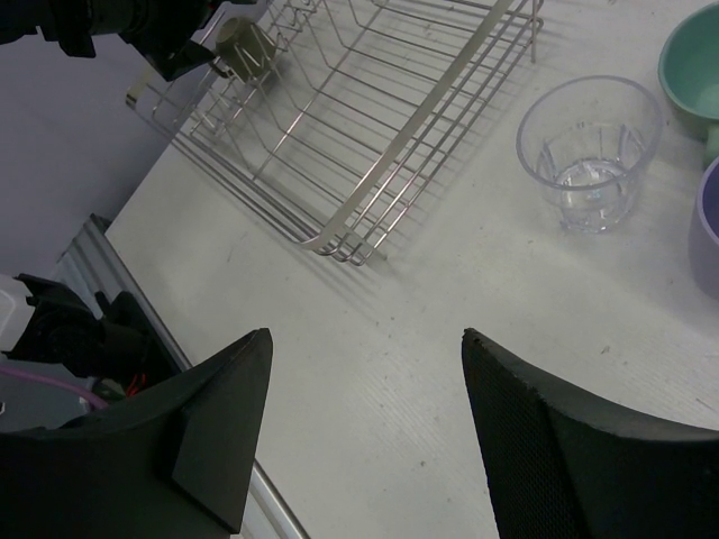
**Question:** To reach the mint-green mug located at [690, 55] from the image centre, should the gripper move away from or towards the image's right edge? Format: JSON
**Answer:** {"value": "towards"}

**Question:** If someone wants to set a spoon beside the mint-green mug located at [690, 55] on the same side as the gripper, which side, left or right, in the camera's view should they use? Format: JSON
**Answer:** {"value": "left"}

